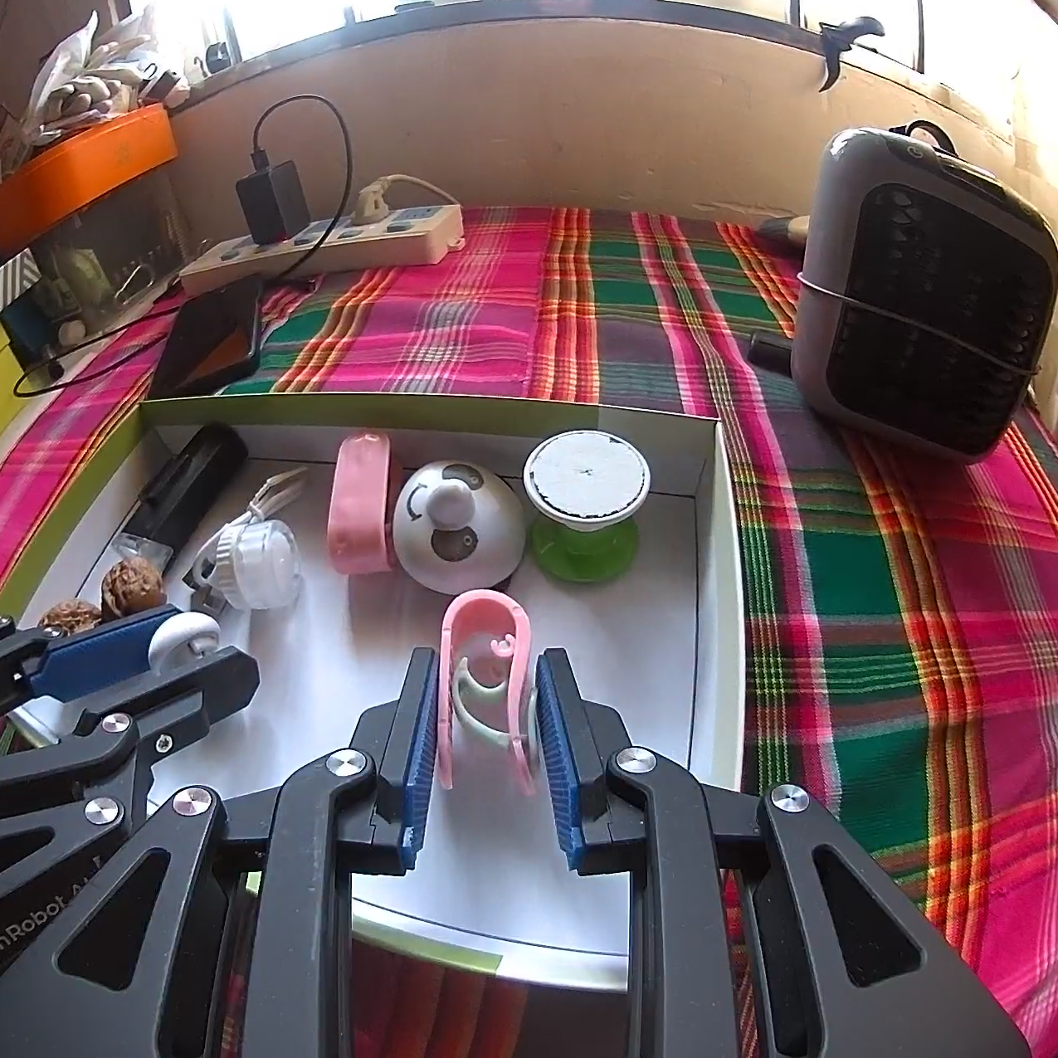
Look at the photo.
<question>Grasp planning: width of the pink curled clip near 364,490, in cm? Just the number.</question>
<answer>2.0</answer>
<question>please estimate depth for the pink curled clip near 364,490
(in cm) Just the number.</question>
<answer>15.3</answer>
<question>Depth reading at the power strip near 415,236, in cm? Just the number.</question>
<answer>30.8</answer>
